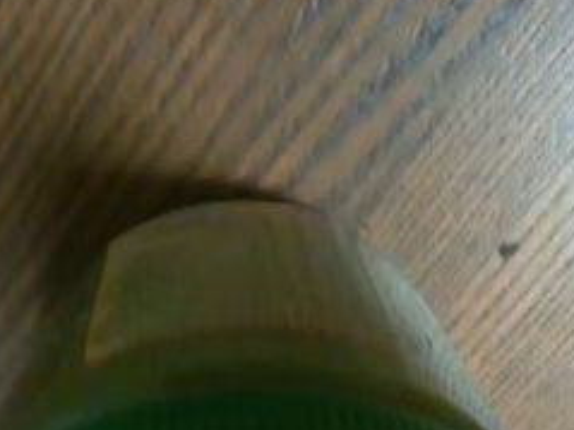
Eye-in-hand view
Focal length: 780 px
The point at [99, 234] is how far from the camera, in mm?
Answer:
125 millimetres
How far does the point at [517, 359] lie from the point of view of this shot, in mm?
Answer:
137 millimetres
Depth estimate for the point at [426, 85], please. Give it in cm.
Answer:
12.2 centimetres
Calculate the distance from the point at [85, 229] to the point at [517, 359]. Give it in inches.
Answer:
3.1 inches
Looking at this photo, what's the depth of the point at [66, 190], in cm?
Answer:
12.2 centimetres
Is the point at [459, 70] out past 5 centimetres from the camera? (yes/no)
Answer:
yes
